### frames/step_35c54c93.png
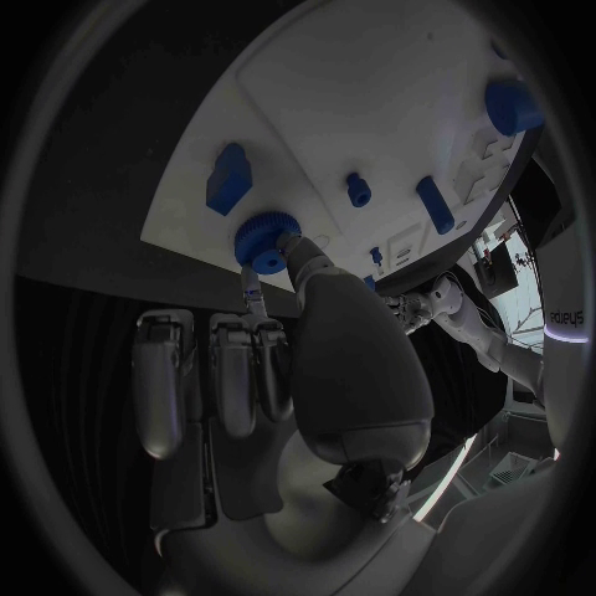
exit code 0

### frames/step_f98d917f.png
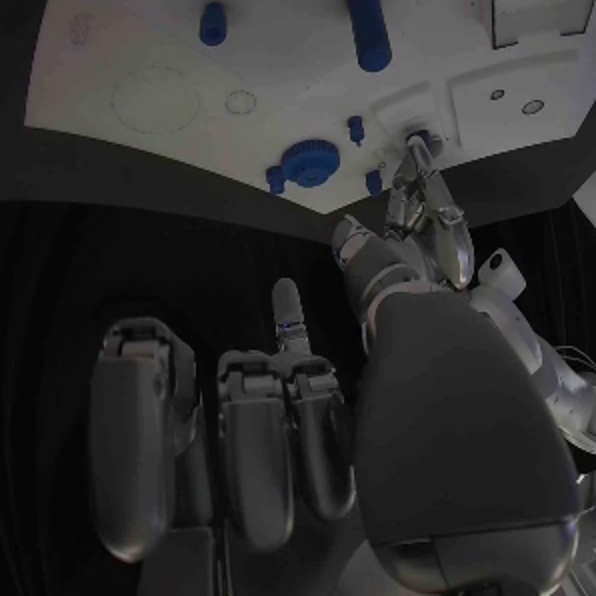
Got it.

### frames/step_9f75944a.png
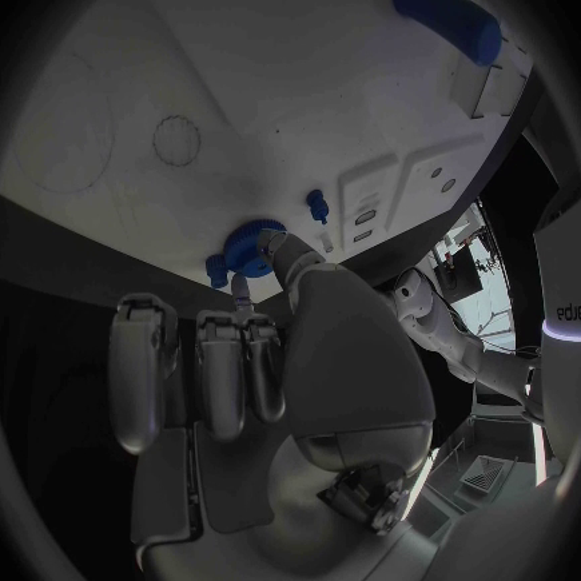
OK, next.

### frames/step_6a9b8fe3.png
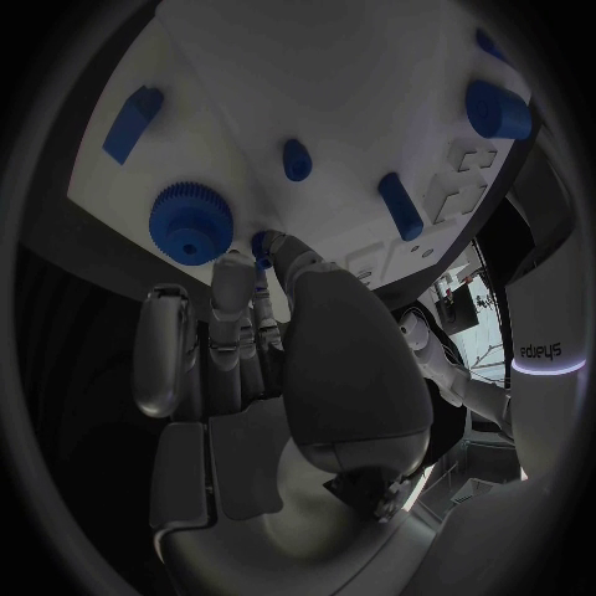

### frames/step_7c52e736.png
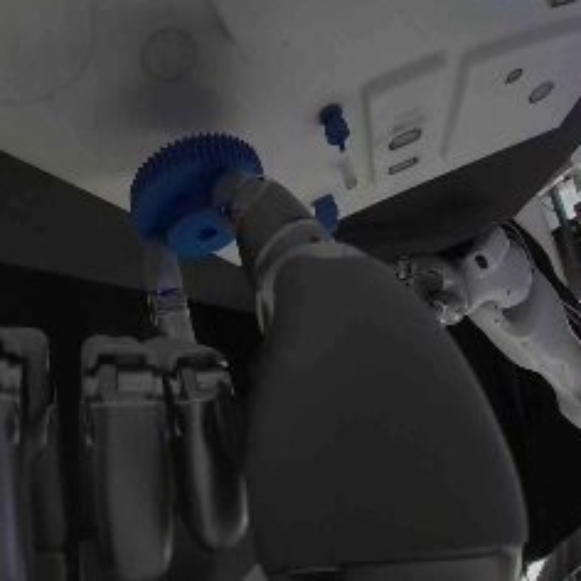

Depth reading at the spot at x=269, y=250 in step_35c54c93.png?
The spot at x=269, y=250 in step_35c54c93.png sits about 12.7 cm away.
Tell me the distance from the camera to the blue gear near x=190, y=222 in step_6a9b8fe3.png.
It's about 8.6 cm away.
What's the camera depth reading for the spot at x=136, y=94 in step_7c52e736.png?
12.6 cm.
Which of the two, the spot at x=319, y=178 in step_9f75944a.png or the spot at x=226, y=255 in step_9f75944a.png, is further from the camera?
the spot at x=226, y=255 in step_9f75944a.png
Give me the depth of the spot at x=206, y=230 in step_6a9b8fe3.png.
About 9.5 cm.
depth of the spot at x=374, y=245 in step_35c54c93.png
Roughly 20.7 cm from the viewpoint.
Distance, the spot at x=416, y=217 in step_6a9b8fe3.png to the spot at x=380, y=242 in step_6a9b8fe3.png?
About 11.2 cm.
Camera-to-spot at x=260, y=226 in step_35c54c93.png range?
About 11.4 cm from the camera.
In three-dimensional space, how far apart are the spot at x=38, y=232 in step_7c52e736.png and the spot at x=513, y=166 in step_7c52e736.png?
49.5 cm or so.
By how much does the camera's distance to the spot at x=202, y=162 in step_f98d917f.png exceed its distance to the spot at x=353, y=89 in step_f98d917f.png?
That's about 6.6 cm.
